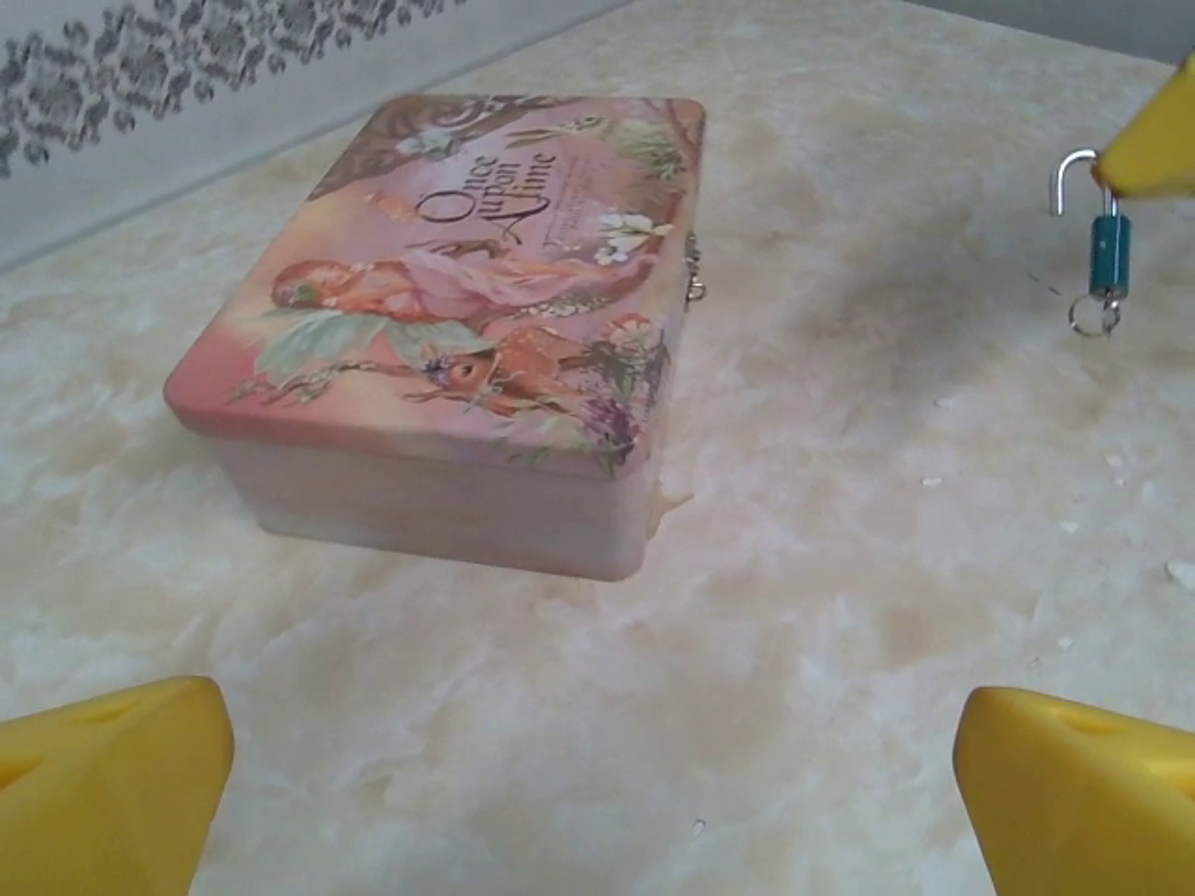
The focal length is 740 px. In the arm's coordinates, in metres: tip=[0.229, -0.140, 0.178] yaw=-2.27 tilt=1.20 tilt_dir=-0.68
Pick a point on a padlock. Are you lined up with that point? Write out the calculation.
Padlock: pixel (1111, 249)
Spot straight below the gripper: below the picture
Gap right in the picture ≈ 0.172 m
Gap up in the picture ≈ 0.179 m
Picture right, in the arm's axes = (cos(yaw), sin(yaw)) = (cos(-2.27), sin(-2.27)) = (-0.644, -0.765)
Picture up, in the arm's axes = (-sin(yaw), cos(yaw)) = (0.765, -0.644)
Move = gap right · picture right + gap up · picture up = 0.172 · (-0.644, -0.765) + 0.179 · (0.765, -0.644) = (0.026, -0.247) m
New position = tip + move = (0.229, -0.140) + (0.026, -0.247) = (0.255, -0.387) m
Length of the move = √(0.026² + (-0.247)²) = 0.248 m
Lined up (within 0.02 m)? 0.248 ≥ 0.02, so no
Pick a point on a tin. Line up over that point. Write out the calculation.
Tin: pixel (469, 318)
Spot straight below the gripper: below the picture
Gap right in the picture ≈ -0.051 m
Gap up in the picture ≈ 0.187 m
Picture right, in the arm's axes = (cos(yaw), sin(yaw)) = (cos(-2.27), sin(-2.27)) = (-0.644, -0.765)
Picture up, in the arm's axes = (-sin(yaw), cos(yaw)) = (0.765, -0.644)
Move = gap right · picture right + gap up · picture up = -0.051 · (-0.644, -0.765) + 0.187 · (0.765, -0.644) = (0.176, -0.081) m
New position = tip + move = (0.229, -0.140) + (0.176, -0.081) = (0.405, -0.221) m
Length of the move = √(0.176² + (-0.081)²) = 0.194 m
Lined up already (within 0.02 m)? 0.194 ≥ 0.02, so no
